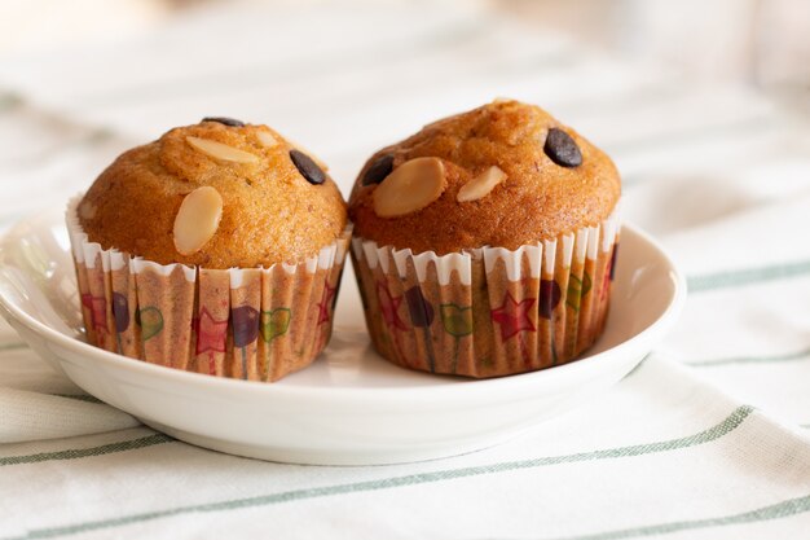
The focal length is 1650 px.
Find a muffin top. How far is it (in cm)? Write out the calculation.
Position in the image: (214, 198)
Opposite edges: (82, 201), (340, 198)
Size in the image = √((340 - 82)² + (201 - 198)²) = 258 px
Real size ≈ 6.1 cm
Depth = focal length × real size / size in the image = 1650 × 6.1 / 258 = 39.0 cm
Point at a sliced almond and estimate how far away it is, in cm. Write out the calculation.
Position in the image: (409, 188)
Opposite edges: (374, 210), (443, 166)
Size in the image = √((443 - 374)² + (210 - 166)²) = 82 px
Real size ≈ 2.0 cm
Depth = focal length × real size / size in the image = 1650 × 2.0 / 82 = 40.2 cm
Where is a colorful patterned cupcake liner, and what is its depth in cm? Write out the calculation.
Position in the image: (208, 308)
Opposite edges: (79, 293), (330, 321)
Size in the image = √((330 - 79)² + (321 - 293)²) = 253 px
Real size ≈ 6.0 cm
Depth = focal length × real size / size in the image = 1650 × 6.0 / 253 = 39.1 cm
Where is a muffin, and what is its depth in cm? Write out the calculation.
Position in the image: (212, 253)
Opposite edges: (73, 247), (342, 255)
Size in the image = √((342 - 73)² + (255 - 247)²) = 269 px
Real size ≈ 6.3 cm
Depth = focal length × real size / size in the image = 1650 × 6.3 / 269 = 38.6 cm
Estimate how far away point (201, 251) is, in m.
0.379
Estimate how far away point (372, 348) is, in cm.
42.8
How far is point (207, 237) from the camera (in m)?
0.378
